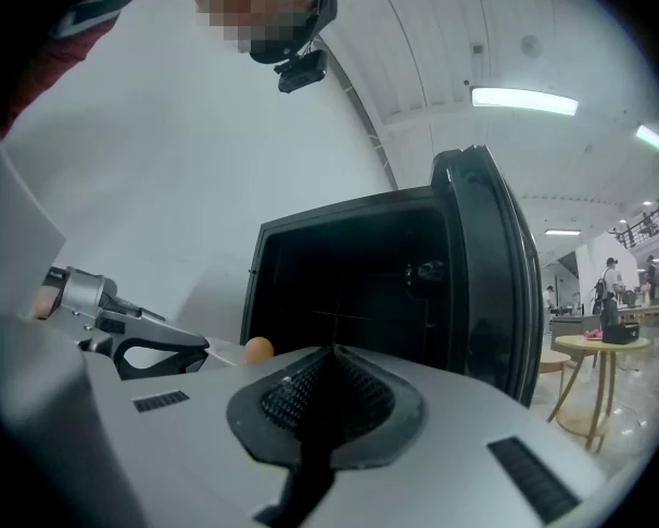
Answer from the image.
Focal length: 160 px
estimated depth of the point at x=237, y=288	47.4 cm
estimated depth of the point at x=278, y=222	28.3 cm
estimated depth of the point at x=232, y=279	46.7 cm
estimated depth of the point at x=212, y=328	39.3 cm
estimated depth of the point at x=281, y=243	31.9 cm
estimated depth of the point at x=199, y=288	38.2 cm
